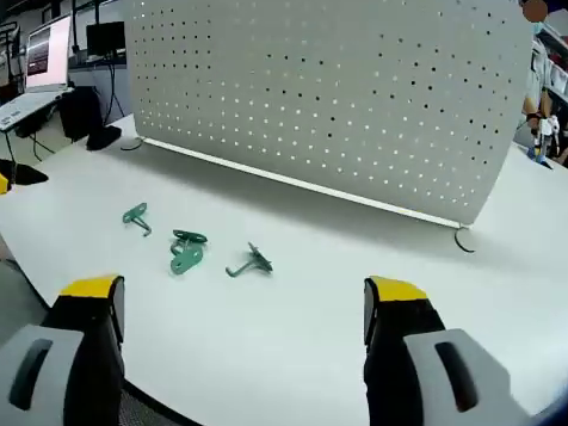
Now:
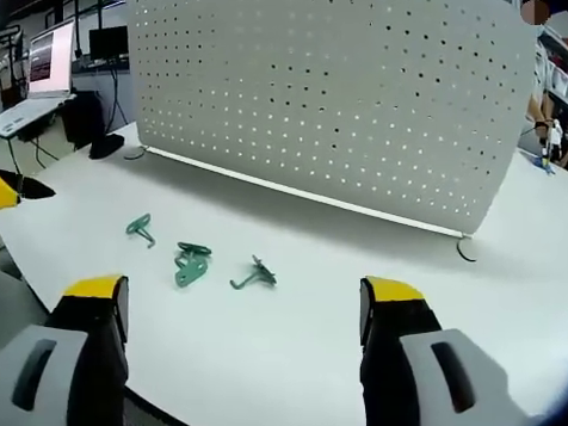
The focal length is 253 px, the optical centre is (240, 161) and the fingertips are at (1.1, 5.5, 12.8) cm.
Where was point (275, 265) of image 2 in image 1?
[271, 253]
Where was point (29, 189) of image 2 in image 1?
[21, 176]
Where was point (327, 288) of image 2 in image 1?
[324, 277]
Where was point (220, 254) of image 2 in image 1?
[215, 242]
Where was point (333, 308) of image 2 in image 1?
[331, 298]
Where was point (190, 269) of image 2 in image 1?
[185, 256]
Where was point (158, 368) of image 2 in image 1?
[155, 360]
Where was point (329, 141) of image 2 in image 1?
[326, 130]
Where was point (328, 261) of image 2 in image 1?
[326, 251]
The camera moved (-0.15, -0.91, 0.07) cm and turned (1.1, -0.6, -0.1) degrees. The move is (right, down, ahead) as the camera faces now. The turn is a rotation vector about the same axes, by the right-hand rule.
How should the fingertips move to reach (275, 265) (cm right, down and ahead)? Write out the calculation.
In image 1: (271, 253)
Lens distortion: small
Without the rotation = (271, 253) rotated by (-1.1, 0.6, 0.1) degrees = (274, 259)
Shift in y = 259 − 265 = -6 px, too small to triangulate
Depth by eye ≈ 29.0 cm
Right of the camera ≈ 4.3 cm
Down from the camera ≈ 12.7 cm
Offset = (right, down, depth) − fingertips = (4.3, 12.7, 29.0) − (1.1, 5.5, 12.8) = (3.2, 7.2, 16.2) cm
Between the fingers? no
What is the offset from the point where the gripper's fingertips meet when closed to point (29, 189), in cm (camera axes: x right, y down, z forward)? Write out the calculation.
In image 1: (21, 176)
Lens distortion: too large to triangulate
Depth by eye ≈ 20.8 cm
Right of the camera ≈ -23.7 cm
Down from the camera ≈ 3.0 cm
Offset = (right, down, depth) − fingertips = (-23.7, 3.0, 20.8) − (1.1, 5.5, 12.8) = (-24.8, -2.5, 8.0) cm
Between the fingers? no
